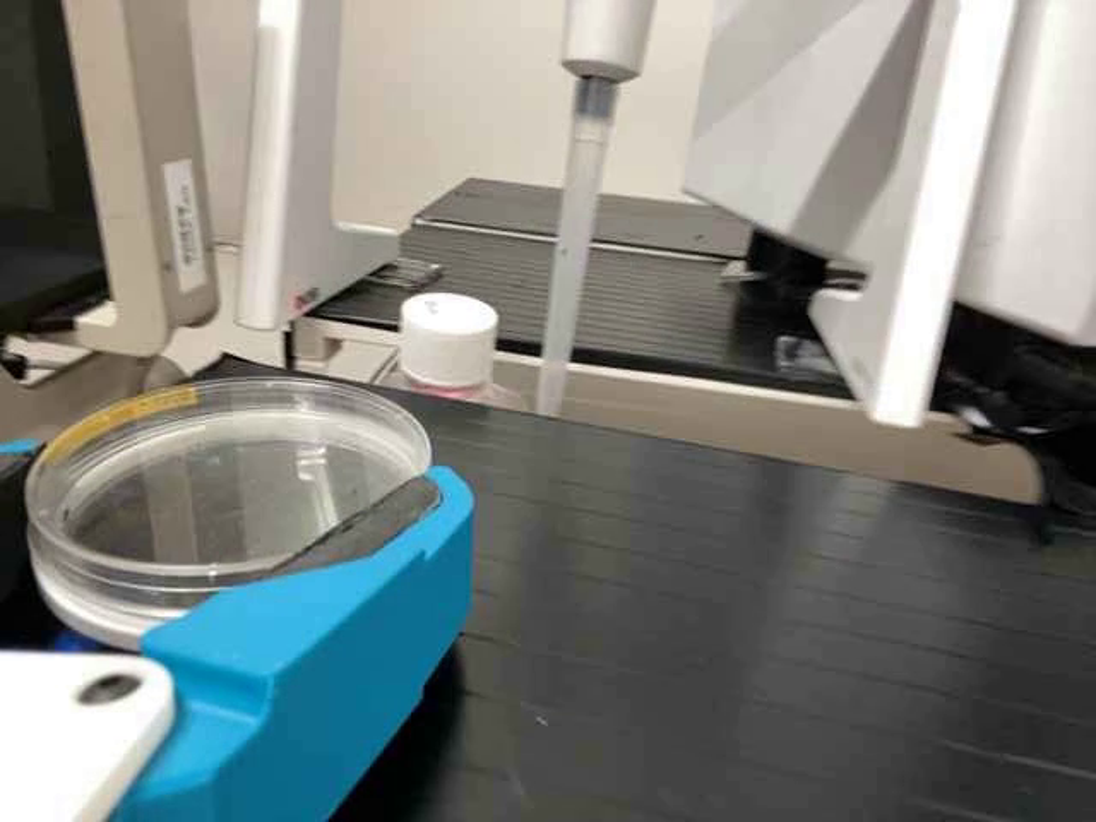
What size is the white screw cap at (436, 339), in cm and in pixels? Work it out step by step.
Physical size ≈ 3.8 cm
Edge pixels: (400, 338), (496, 342)
Size in the image = √((496 − 400)² + (342 − 338)²) = 96 px
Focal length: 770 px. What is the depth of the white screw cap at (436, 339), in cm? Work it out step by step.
Depth = focal length × physical size / size in the image = 770 × 3.8 / 96 = 30.5 cm
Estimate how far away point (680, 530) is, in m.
0.239
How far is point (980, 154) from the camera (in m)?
0.301
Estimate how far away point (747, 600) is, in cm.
21.1
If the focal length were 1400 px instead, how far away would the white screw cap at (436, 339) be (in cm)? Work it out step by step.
Depth = focal length × physical size / size in the image = 1400 × 3.8 / 96 = 55.4 cm
